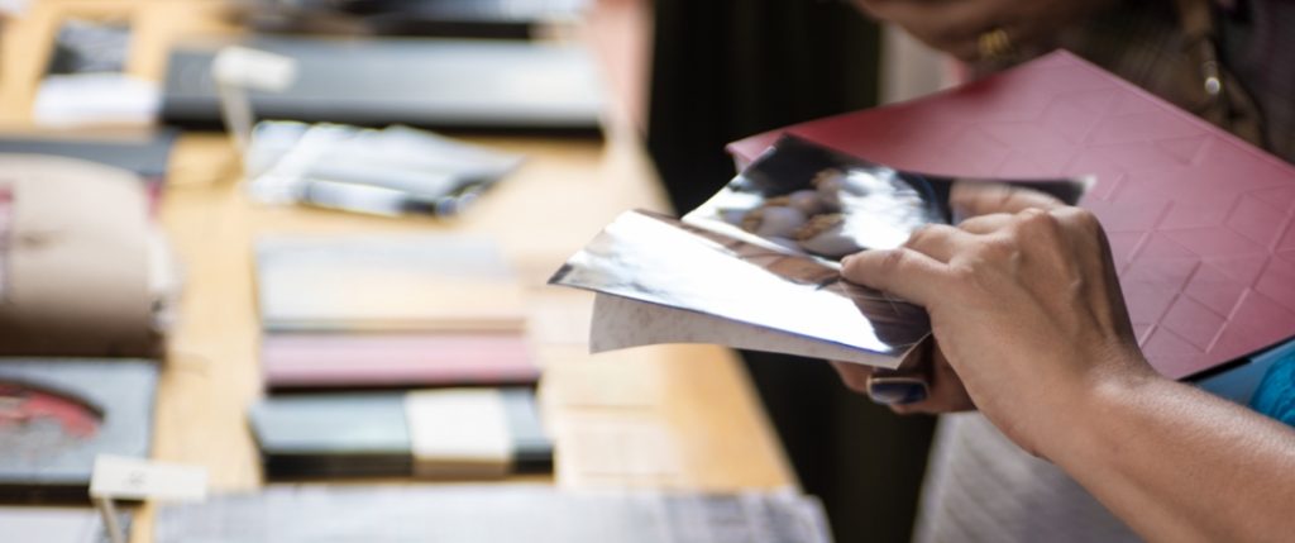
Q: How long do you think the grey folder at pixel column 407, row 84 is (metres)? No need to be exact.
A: 0.3 m
